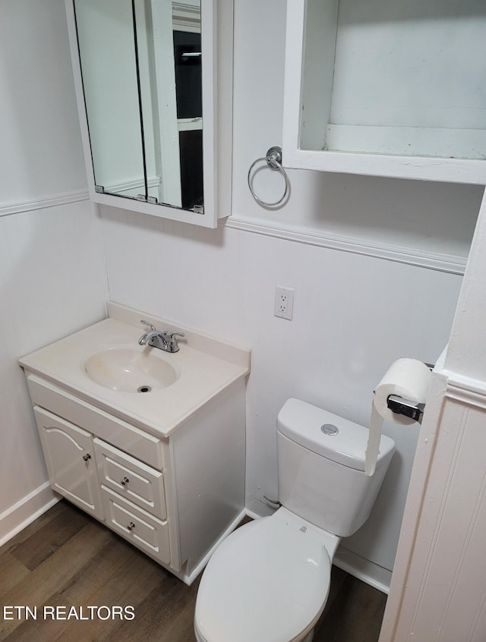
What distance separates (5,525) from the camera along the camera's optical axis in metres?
1.86

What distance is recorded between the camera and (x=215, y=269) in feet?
5.35

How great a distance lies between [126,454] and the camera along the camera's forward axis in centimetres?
156

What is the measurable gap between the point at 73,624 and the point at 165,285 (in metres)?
1.23

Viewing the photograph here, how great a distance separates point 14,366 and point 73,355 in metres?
0.21

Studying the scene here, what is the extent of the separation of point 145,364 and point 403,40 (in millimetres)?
1340

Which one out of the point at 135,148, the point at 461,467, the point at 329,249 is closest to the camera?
the point at 461,467

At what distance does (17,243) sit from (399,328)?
1.31 m

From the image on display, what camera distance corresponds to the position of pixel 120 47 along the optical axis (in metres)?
1.51

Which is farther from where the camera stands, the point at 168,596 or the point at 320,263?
the point at 168,596

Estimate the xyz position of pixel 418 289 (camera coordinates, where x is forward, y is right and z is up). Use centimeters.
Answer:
(126, 48, 9)

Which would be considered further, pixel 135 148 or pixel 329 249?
pixel 135 148

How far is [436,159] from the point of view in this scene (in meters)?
0.93

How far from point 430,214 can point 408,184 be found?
0.31ft

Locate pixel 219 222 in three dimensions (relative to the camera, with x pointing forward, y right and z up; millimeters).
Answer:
(1541, -77, 327)

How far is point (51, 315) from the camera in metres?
1.81

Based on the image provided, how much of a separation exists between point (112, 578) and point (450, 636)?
126cm

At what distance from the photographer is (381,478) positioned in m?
1.42

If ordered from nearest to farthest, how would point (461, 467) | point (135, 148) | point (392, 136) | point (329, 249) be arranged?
point (461, 467) → point (392, 136) → point (329, 249) → point (135, 148)

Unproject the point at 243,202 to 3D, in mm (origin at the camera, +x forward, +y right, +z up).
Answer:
(1487, 1, 381)

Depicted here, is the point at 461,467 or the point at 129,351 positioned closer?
the point at 461,467

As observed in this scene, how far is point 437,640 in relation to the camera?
0.94 meters

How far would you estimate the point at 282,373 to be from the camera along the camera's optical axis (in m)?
1.64
